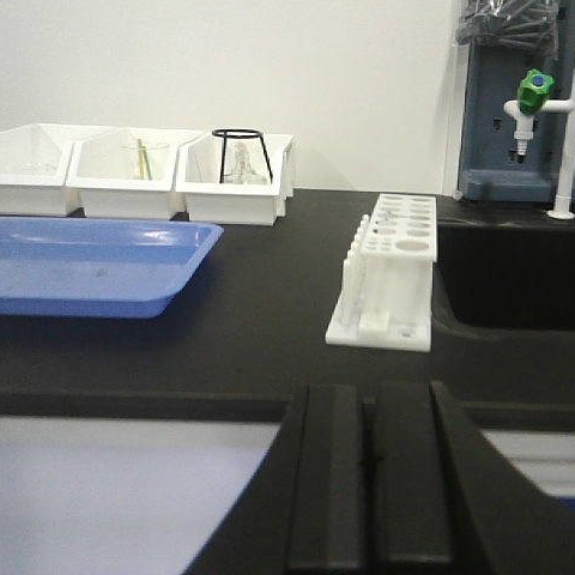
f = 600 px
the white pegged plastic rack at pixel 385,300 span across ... 8.8 cm.
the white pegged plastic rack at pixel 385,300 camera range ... 56.6 cm.
